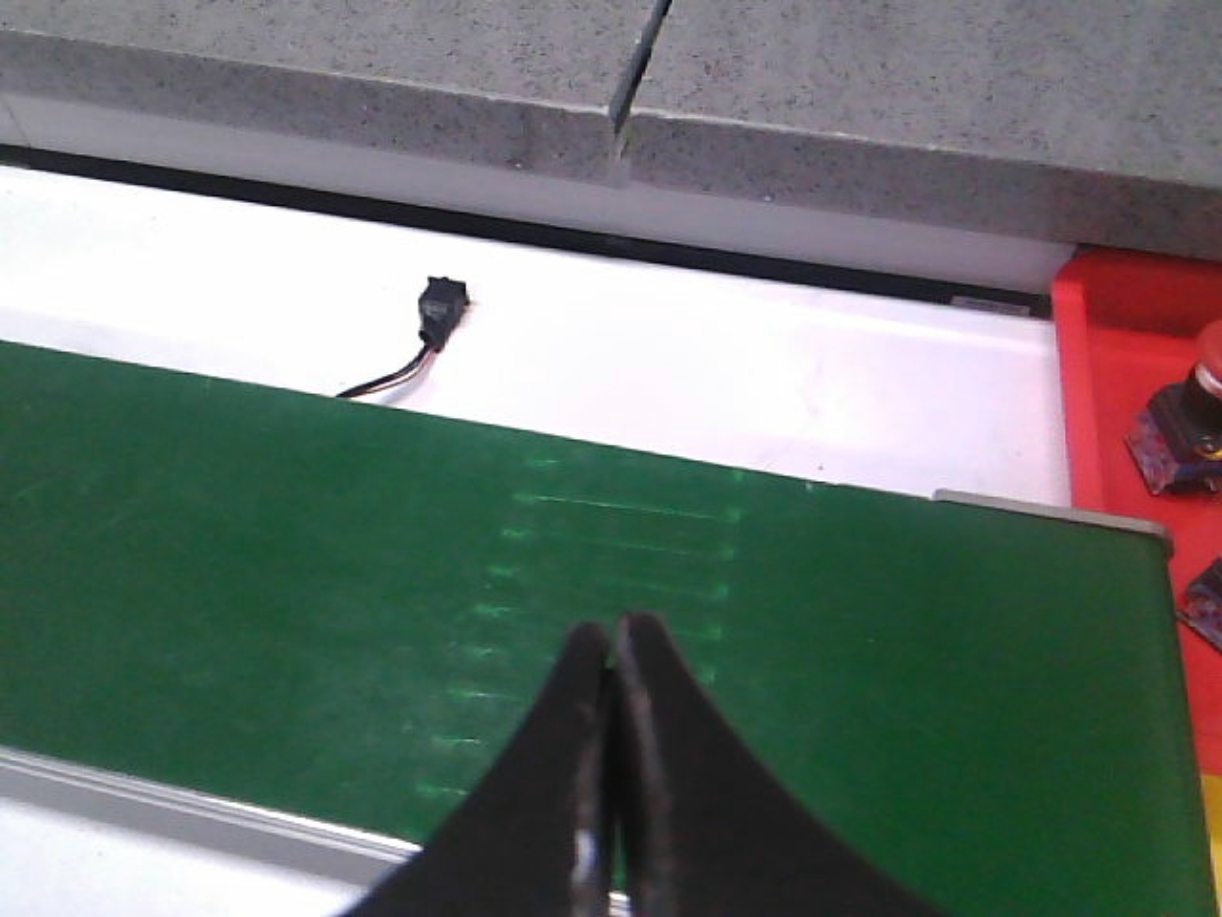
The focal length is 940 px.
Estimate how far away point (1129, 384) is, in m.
0.444
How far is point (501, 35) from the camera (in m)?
0.469
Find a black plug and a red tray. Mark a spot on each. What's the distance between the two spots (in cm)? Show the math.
Black plug: pixel (443, 300), depth ≈ 47.2 cm
Red tray: pixel (1131, 310), depth ≈ 45.4 cm
Difference in the image plane ≈ 33.3 cm
Depth difference = 47.2 − 45.4 = 1.8 cm
Total distance = √(difference in the image plane² + depth difference²) = √(33.3² + 1.8²) = 33.3 cm
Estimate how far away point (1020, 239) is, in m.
0.443
